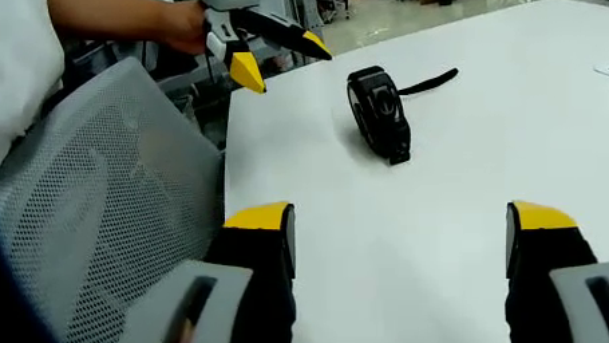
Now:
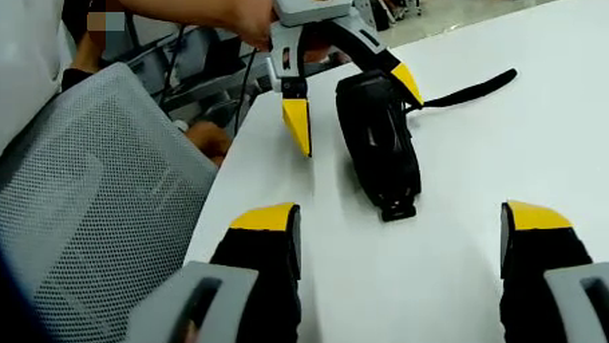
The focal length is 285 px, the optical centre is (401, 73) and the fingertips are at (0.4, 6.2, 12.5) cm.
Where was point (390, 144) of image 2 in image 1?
[393, 113]
